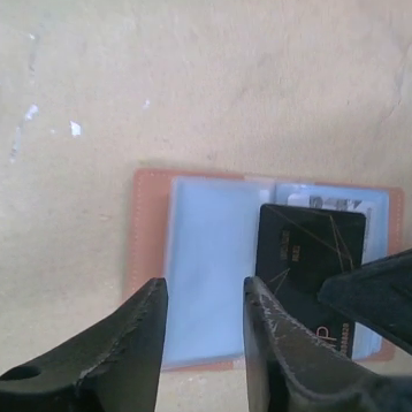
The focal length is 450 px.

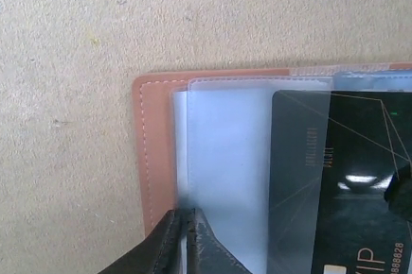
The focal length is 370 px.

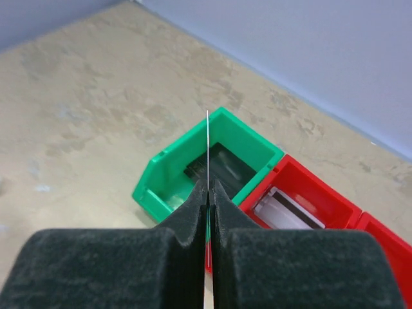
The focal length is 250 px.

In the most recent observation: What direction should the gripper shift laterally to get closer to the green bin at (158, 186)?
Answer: Left
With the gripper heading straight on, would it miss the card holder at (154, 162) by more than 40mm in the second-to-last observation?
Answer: Nope
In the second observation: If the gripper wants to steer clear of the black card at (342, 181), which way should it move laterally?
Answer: Left
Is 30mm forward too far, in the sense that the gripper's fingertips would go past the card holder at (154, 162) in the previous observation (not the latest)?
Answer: Yep
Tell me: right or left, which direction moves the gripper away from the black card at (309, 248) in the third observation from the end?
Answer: Left
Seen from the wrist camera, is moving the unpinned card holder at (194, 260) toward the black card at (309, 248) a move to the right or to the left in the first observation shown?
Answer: Right
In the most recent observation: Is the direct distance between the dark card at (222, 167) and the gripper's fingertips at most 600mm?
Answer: Yep
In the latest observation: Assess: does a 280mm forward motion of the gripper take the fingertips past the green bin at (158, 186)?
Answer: Yep
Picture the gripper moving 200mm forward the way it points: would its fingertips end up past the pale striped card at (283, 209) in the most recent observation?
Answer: Yep
